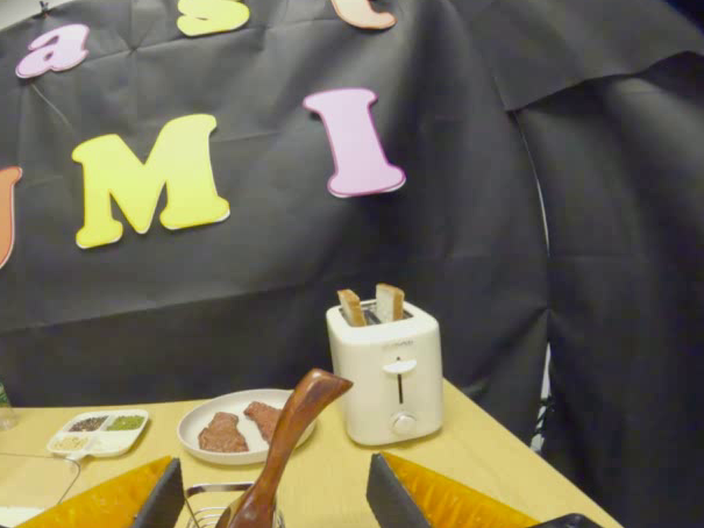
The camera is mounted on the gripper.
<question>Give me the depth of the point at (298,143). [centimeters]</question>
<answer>79.1 centimeters</answer>
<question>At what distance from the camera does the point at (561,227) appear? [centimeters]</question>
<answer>79.3 centimeters</answer>
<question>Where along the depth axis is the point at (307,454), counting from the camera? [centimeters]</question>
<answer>41.9 centimeters</answer>
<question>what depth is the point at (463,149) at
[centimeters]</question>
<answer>85.2 centimeters</answer>
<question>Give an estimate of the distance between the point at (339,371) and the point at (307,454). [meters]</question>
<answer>0.131 meters</answer>
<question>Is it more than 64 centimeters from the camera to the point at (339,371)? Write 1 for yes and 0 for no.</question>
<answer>0</answer>
